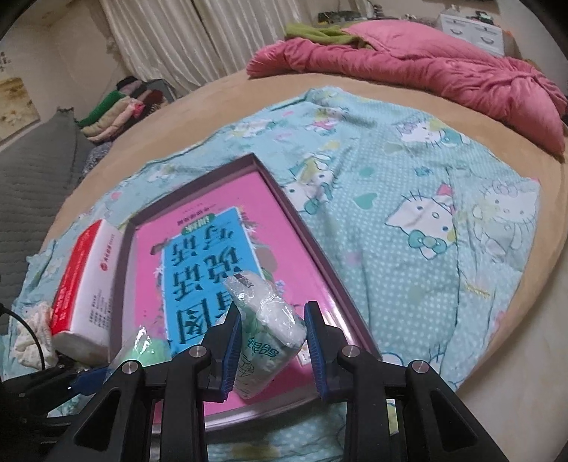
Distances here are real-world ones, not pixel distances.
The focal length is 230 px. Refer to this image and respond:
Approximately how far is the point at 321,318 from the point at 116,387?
3.64 inches

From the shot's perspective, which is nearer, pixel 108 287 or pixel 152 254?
pixel 108 287

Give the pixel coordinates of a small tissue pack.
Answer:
[266,336]

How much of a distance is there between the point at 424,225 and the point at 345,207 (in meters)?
0.085

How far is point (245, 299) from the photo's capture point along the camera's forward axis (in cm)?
11.1

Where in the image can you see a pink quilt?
(412,66)

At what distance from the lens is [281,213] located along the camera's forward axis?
0.855 feet

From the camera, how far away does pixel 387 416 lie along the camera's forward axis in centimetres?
4.3

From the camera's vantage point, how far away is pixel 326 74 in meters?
0.686

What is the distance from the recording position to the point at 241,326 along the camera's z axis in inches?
4.05

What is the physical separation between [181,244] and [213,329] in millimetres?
211

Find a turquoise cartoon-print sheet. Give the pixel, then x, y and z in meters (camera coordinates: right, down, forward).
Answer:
(412, 201), at (0.137, -0.033, 0.218)

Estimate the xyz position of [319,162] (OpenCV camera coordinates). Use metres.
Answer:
(0.046, -0.090, 0.291)

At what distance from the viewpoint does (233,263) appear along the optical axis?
23.1cm

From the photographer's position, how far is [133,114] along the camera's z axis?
55.06 inches

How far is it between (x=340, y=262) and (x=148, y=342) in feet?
0.674

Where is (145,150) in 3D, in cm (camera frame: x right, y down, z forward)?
(-48.1, -29.1, 67.3)

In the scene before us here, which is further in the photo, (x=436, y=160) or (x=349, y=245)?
(x=436, y=160)

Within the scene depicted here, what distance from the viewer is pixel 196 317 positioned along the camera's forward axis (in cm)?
19.8

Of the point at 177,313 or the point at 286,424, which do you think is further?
the point at 177,313
